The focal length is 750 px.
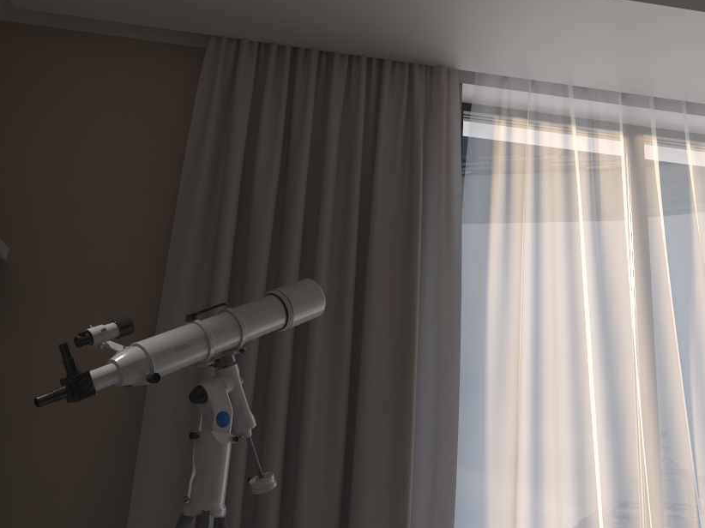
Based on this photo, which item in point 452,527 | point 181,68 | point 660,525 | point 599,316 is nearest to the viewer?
point 452,527

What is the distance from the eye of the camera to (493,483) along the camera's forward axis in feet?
8.37

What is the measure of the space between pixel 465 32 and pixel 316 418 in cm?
152

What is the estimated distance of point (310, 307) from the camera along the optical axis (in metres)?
2.14

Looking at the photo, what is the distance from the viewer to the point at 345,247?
2718 millimetres

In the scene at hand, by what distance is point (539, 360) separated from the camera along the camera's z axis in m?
2.72

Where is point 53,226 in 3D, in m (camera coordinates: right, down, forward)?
(-1.06, -0.13, 2.78)

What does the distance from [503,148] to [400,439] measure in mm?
1271

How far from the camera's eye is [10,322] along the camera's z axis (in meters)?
2.66

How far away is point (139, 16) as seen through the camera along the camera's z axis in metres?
2.92

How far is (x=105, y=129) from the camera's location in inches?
115

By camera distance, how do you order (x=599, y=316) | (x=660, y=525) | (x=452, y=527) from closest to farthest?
1. (x=452, y=527)
2. (x=660, y=525)
3. (x=599, y=316)

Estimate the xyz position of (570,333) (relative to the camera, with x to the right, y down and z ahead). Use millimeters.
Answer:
(814, 257, 2758)

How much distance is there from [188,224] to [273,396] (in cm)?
70

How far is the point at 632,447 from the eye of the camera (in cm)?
260

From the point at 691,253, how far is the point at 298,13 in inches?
69.8

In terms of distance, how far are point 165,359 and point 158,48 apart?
1.68m

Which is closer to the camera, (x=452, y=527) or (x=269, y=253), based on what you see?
(x=452, y=527)

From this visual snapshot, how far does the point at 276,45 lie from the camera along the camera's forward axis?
2.98 metres

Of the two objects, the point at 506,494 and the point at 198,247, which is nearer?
the point at 506,494

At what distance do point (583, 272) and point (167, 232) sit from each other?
155 cm

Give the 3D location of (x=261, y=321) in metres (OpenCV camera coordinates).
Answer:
(-0.24, 0.15, 2.02)

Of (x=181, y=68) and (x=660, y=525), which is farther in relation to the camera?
(x=181, y=68)
